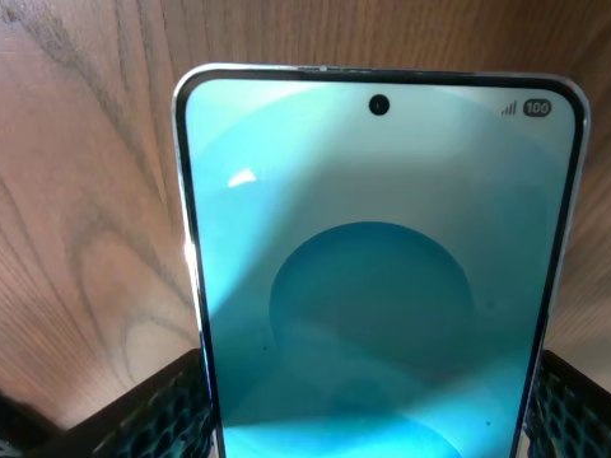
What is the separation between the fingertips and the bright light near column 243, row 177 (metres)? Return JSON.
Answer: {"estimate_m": 0.05}
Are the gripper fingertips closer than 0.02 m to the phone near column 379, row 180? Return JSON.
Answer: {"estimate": false}
